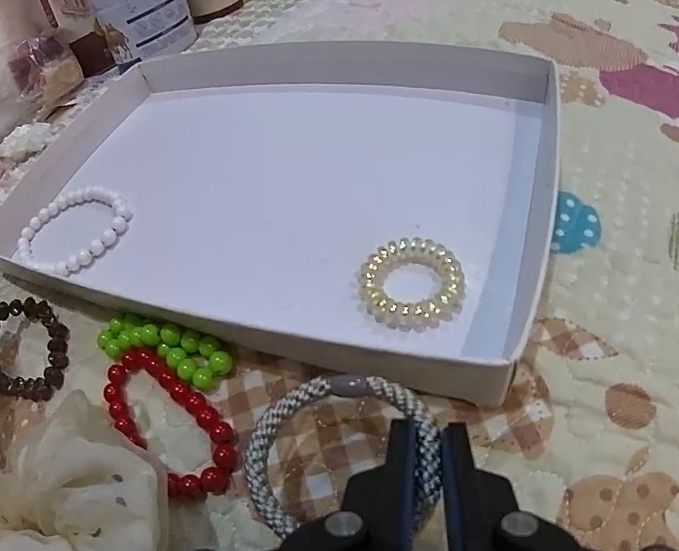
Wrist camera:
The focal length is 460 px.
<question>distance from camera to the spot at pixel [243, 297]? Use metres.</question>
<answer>0.201</answer>
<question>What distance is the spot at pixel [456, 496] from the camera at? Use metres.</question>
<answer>0.081</answer>
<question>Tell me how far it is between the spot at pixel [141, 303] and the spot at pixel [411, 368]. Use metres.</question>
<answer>0.109</answer>
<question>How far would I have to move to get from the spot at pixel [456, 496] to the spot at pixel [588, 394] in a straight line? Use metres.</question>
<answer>0.093</answer>
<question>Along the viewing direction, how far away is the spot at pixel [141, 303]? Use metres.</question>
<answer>0.172</answer>
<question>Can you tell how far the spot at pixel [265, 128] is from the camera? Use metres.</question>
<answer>0.283</answer>
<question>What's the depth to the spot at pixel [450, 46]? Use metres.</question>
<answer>0.255</answer>
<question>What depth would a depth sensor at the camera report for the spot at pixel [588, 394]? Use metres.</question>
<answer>0.145</answer>
